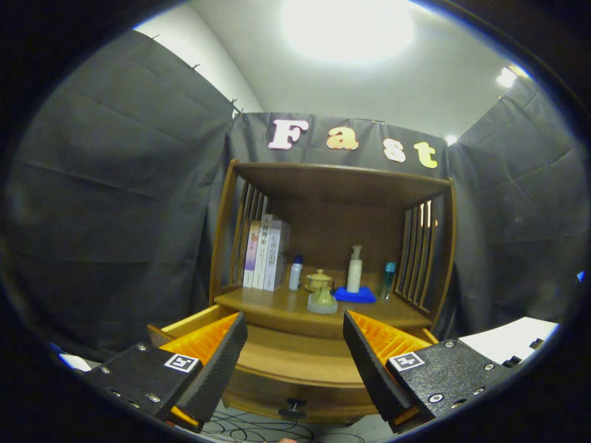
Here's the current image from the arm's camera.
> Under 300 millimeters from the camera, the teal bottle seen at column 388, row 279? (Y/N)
N
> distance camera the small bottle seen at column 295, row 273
The small bottle seen at column 295, row 273 sits about 24.2 inches away.
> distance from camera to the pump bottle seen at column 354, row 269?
About 24.6 inches.
